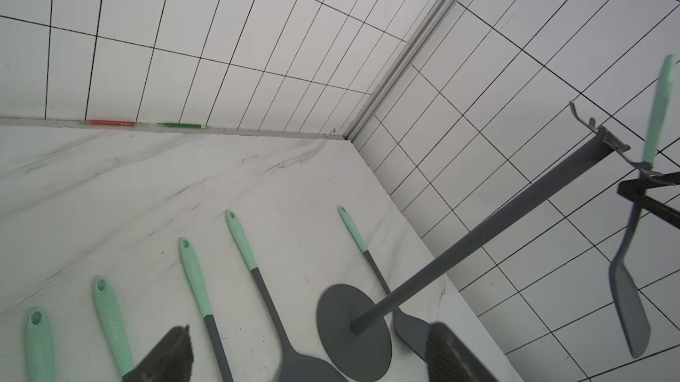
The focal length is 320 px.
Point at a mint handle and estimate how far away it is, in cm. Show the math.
Position in the image: (185, 249)
Opposite edges: (181, 237), (208, 314)
Size in the image = √((208 − 181)² + (314 − 237)²) = 82 px
Real size ≈ 10.9 cm
Depth = focal length × real size / size in the image = 320 × 10.9 / 82 = 42.5 cm
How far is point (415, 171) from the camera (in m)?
0.831
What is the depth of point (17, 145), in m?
0.423
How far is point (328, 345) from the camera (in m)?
0.468
